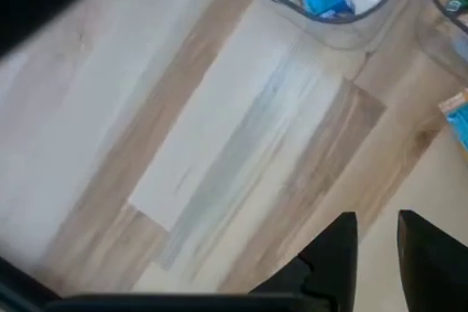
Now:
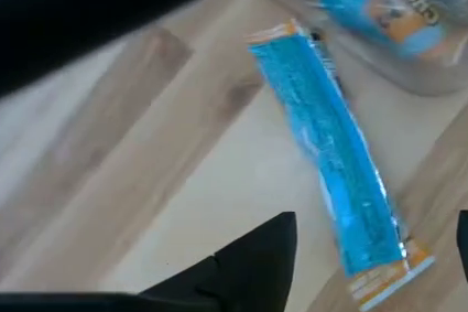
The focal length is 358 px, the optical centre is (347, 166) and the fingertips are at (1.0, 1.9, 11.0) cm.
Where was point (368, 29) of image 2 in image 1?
out of view
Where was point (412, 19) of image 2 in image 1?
out of view
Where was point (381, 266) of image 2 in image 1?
out of view
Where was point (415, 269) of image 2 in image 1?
out of view
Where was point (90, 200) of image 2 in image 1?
[327, 211]
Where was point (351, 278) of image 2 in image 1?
out of view
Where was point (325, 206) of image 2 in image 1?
out of view
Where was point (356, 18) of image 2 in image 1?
out of view
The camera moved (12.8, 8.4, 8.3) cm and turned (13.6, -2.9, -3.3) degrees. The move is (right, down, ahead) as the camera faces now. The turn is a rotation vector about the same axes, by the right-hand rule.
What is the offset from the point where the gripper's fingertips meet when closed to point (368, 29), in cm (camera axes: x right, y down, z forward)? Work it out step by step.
In image 1: out of view, so can't triangulate
Estimated depth ≈ 16.6 cm
Right of the camera = (x - centre x) * depth / focal length = (368 - 347) * 16.6 / 358 = 1.0 cm
Down from the camera = (y - centre y) * depth / focal length = (29 - 166) * 16.6 / 358 = -6.4 cm
Offset = (right, down, depth) - fingertips = (1.0, -6.4, 16.6) - (1.0, 1.9, 11.0) = (0.0, -8.3, 5.6) cm
Would the fingertips close on that exact spot? no
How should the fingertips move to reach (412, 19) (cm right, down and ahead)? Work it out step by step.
In image 1: out of view, so can't triangulate
Estimated depth ≈ 15.2 cm
Right of the camera = (x - centre x) * depth / focal length = (412 - 347) * 15.2 / 358 = 2.8 cm
Down from the camera = (y - centre y) * depth / focal length = (19 - 166) * 15.2 / 358 = -6.2 cm
Offset = (right, down, depth) - fingertips = (2.8, -6.2, 15.2) - (1.0, 1.9, 11.0) = (1.8, -8.1, 4.2) cm
Would the fingertips close on that exact spot? no
